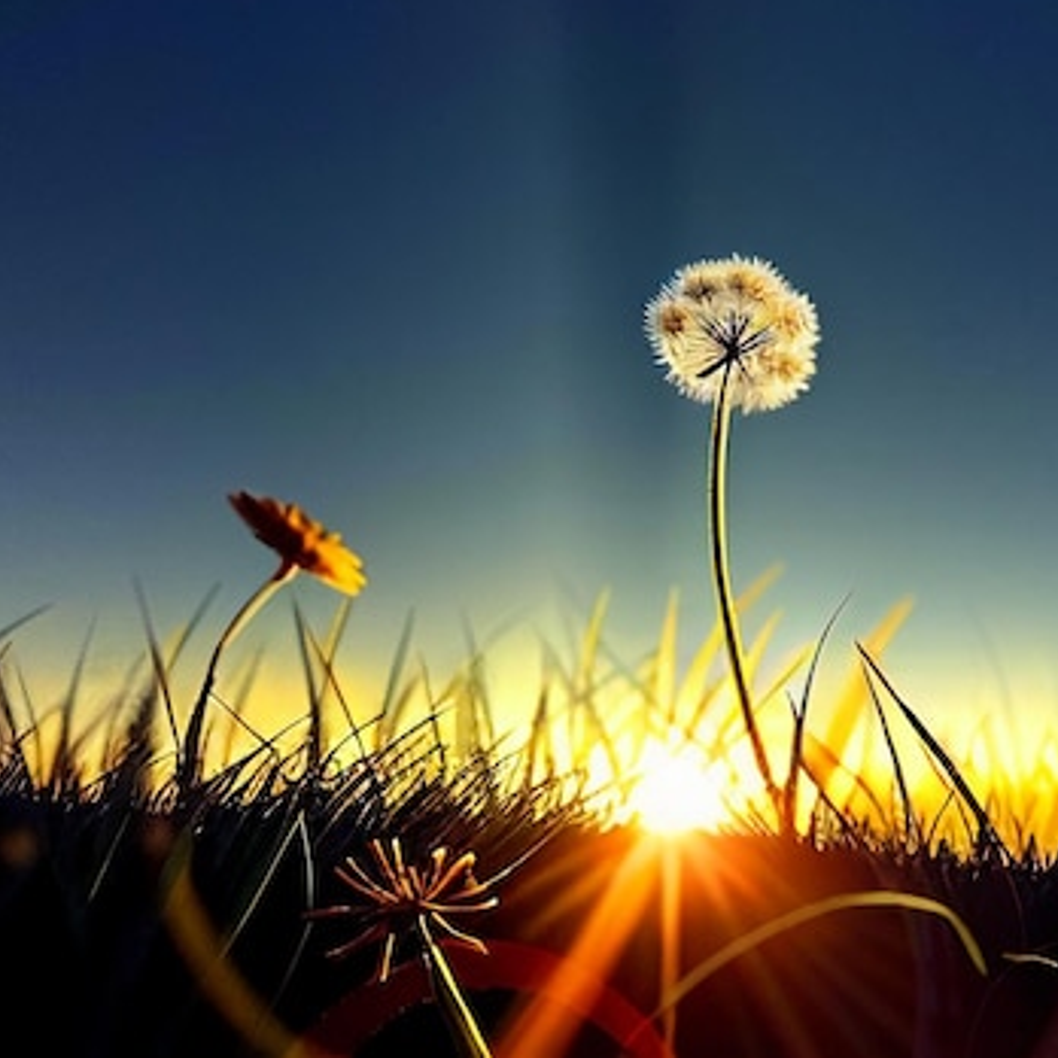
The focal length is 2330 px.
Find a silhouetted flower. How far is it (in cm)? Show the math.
Position in the image: (408, 901)
Edges: (311, 913), (490, 886)
Span in pixels = sqrt((490 - 311)^2 + (913 - 886)^2) = 181 px
Real span: about 4.0 cm
Depth = focal length * real span / span in pixels = 2330 * 4.0 / 181 = 51.5 cm
